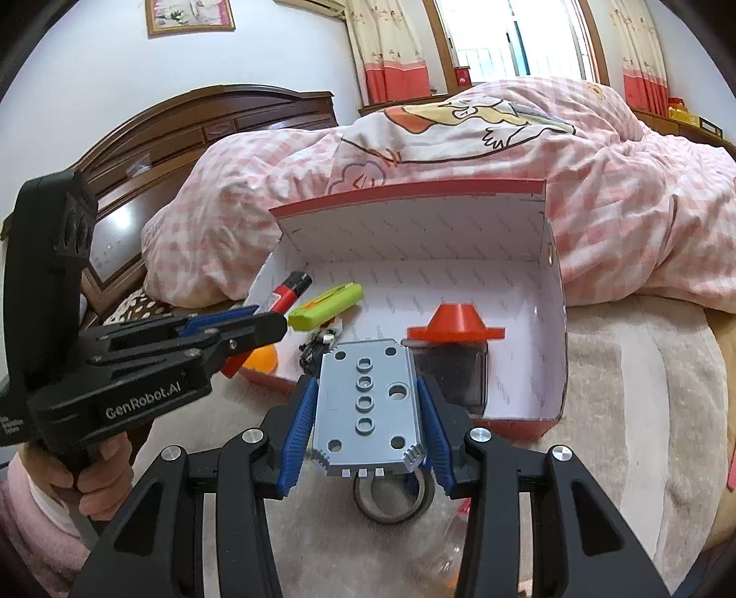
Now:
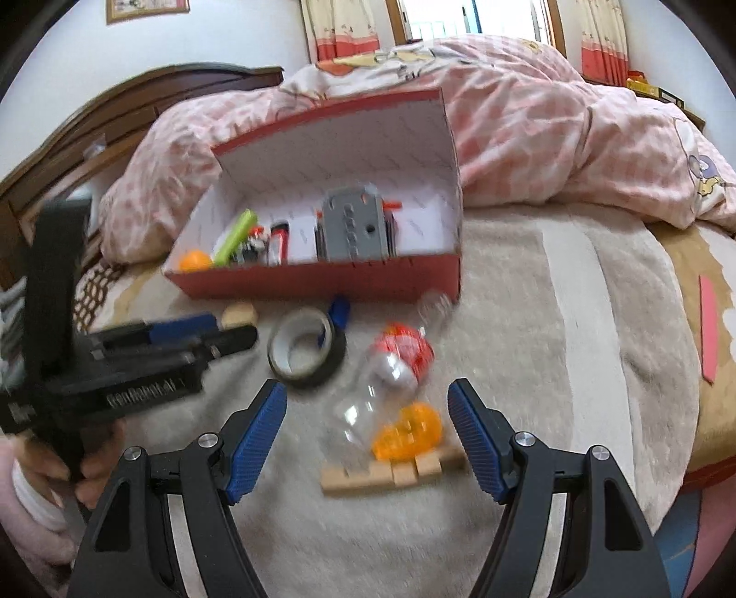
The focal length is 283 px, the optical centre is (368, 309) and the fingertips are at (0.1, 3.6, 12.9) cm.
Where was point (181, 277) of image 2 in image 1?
[244, 369]
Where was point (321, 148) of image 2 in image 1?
[400, 228]
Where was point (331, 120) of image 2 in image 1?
[415, 201]
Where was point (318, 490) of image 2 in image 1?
out of view
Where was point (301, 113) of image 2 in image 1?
[379, 187]
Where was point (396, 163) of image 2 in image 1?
[483, 253]
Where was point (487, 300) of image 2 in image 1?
[566, 436]
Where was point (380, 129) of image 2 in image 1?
[470, 216]
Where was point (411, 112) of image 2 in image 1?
[508, 205]
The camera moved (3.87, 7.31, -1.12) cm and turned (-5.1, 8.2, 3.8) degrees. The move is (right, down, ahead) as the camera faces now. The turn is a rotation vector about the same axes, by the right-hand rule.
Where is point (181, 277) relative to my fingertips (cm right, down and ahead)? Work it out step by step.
In image 1: (244, 369)
Lens distortion: too large to triangulate
Depth by eye ≈ 22.9 cm
Right of the camera ≈ -18.0 cm
Down from the camera ≈ -3.1 cm
From the fingertips = (right, down, depth) − fingertips = (-18.0, -3.1, 22.9) − (0.1, 3.6, 12.9) = (-18.1, -6.7, 10.0) cm
If I closed now, would that point be between the fingertips? no
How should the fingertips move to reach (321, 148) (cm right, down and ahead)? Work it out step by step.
In image 1: (400, 228)
Lens distortion: too large to triangulate
Depth by eye ≈ 26.9 cm
Right of the camera ≈ -5.1 cm
Down from the camera ≈ -17.5 cm
From the fingertips = (right, down, depth) − fingertips = (-5.1, -17.5, 26.9) − (0.1, 3.6, 12.9) = (-5.2, -21.1, 14.0) cm
If I closed now, would that point be between the fingertips? no
